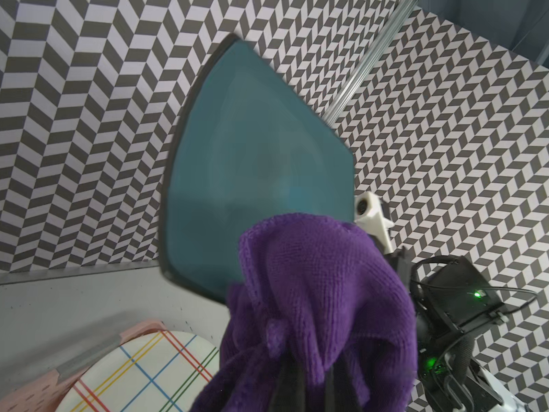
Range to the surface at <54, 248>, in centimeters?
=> 48.0 centimeters.
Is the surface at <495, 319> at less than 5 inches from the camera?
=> No.
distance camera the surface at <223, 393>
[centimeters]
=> 6.8 centimeters.
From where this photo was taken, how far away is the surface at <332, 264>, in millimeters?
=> 75 millimeters.
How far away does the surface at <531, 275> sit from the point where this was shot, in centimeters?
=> 51.6 centimeters.
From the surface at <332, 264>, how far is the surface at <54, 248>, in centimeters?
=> 60.9 centimeters.
